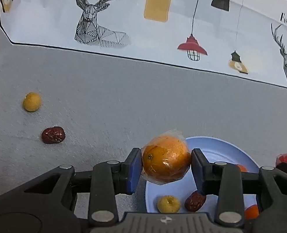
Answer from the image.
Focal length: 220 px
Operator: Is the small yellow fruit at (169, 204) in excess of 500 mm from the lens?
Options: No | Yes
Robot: No
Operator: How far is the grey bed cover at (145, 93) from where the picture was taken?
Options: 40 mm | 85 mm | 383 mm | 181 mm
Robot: 383 mm
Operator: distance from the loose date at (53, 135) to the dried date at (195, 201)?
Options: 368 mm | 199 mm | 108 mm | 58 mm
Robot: 199 mm
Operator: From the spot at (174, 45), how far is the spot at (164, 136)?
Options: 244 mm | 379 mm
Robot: 379 mm
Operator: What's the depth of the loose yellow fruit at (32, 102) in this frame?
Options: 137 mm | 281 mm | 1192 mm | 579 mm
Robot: 281 mm
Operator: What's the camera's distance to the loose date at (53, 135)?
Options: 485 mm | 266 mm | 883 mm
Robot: 266 mm
